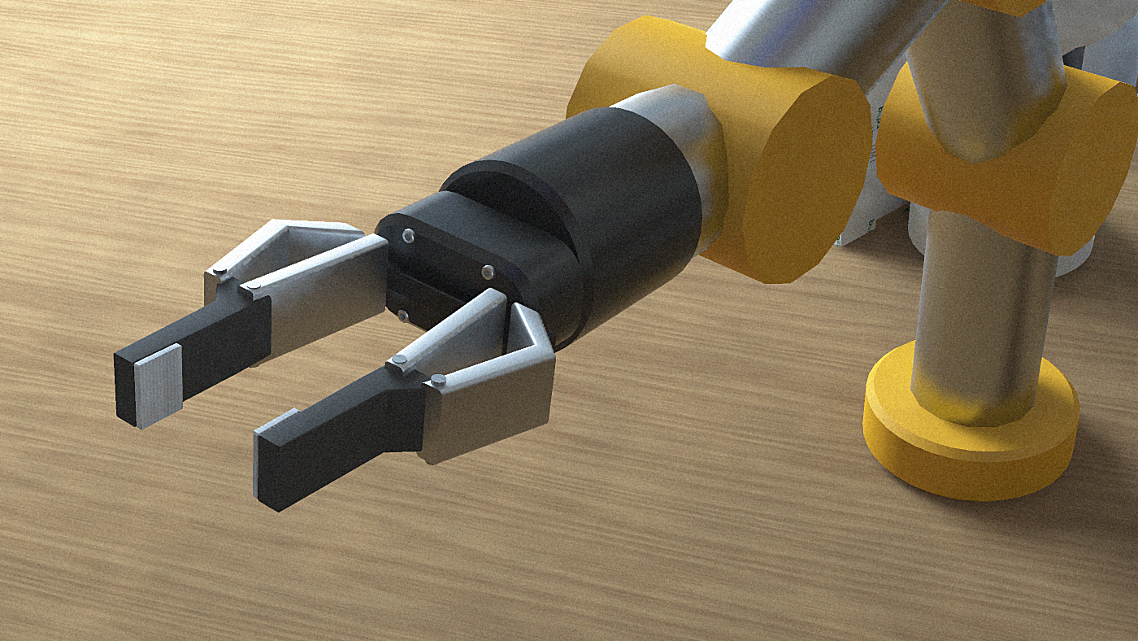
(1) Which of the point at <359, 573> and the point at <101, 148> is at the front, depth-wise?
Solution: the point at <359, 573>
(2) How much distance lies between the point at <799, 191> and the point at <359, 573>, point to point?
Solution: 333mm
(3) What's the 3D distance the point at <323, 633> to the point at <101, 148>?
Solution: 585mm
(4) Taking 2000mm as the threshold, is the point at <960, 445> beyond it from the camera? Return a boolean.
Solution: false
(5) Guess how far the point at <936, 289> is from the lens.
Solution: 803mm
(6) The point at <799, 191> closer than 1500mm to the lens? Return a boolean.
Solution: true
